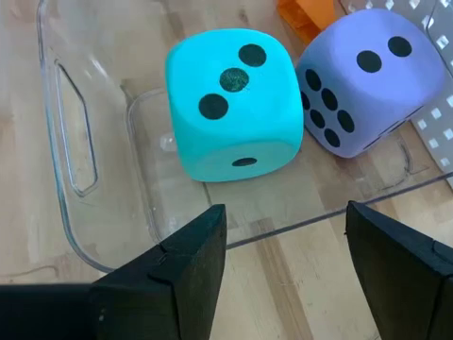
(1) how to center the jaws on the teal die at 232,84? left or right, up or down, how much
Answer in inches.
Solution: Left: 1.2 inches, up: 1.5 inches.
(2) Along the gripper's pointing direction, would the teal die at 232,84 lie beyond a 2.6 inches advance?
Solution: Yep.
(3) Q: lateral offset of the purple die at 371,70 from the end effector's fingertips. Answer in inches.
Solution: Right: 2.3 inches.
(4) If the gripper moves 8.3 inches in the direction it points, is it still short of the purple die at 371,70, or not?
Solution: Nope.
(5) Teleop check: in the wrist view, should I jog up or down to line up with the purple die at 371,70, and how far, in inches?
Solution: Up: 1.8 inches.
